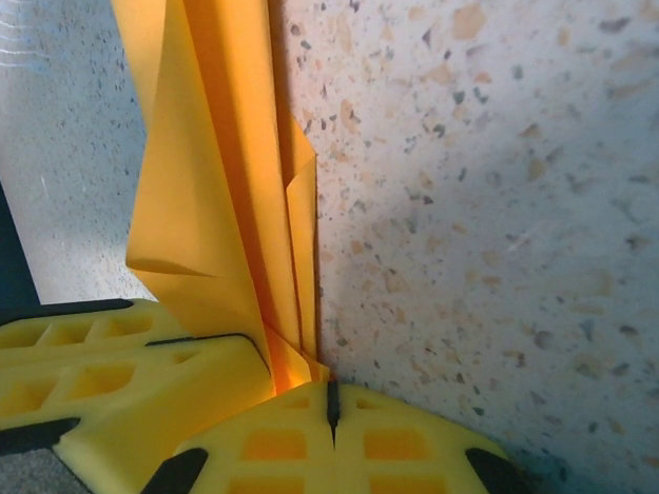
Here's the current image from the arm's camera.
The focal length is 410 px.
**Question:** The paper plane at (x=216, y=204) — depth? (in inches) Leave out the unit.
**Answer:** 3.2

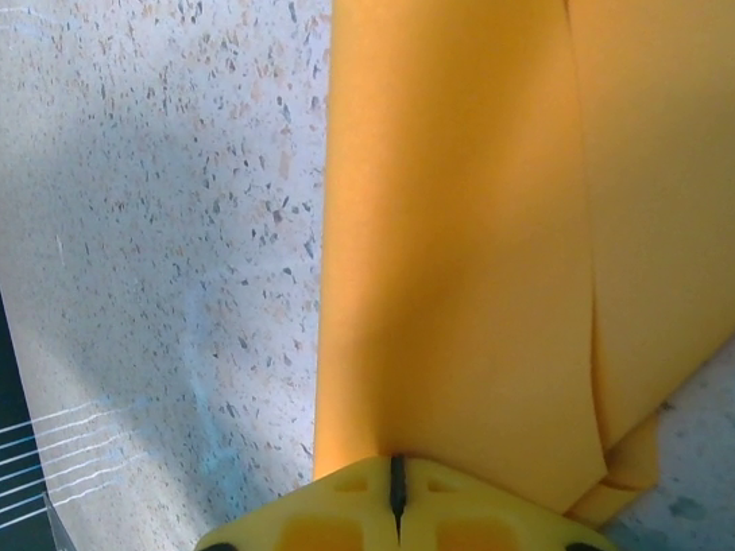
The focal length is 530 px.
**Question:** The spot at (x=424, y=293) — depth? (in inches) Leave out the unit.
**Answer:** 3.1

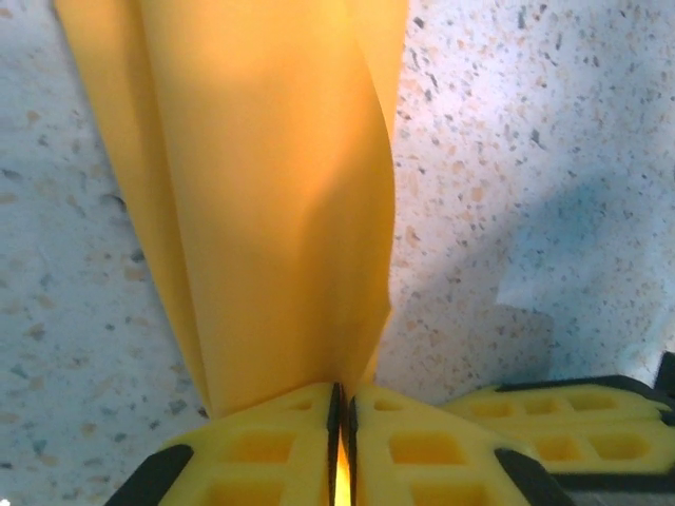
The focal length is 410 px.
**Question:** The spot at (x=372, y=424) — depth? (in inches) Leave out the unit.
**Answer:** 2.8

